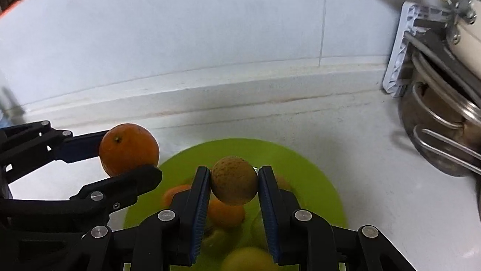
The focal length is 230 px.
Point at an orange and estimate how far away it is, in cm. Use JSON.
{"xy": [127, 146], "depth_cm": 13.3}
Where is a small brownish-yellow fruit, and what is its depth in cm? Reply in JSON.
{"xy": [233, 177], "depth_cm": 11.1}
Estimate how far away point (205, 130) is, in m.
0.319
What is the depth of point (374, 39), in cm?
29.8
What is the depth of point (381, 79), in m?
0.333
